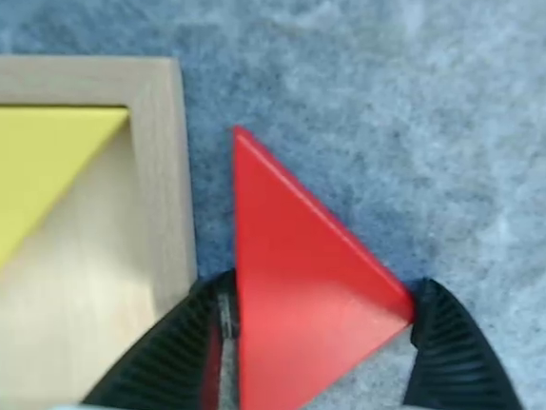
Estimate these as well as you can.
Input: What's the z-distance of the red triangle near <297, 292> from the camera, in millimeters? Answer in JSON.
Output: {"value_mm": 108}
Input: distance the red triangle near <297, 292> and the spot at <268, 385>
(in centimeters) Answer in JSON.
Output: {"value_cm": 3}
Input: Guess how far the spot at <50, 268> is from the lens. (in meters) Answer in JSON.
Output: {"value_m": 0.12}
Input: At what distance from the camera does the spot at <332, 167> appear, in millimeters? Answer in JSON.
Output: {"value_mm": 104}
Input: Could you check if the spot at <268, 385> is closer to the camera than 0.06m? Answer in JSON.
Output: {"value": false}
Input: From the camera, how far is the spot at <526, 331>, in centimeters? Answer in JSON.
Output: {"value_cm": 12}
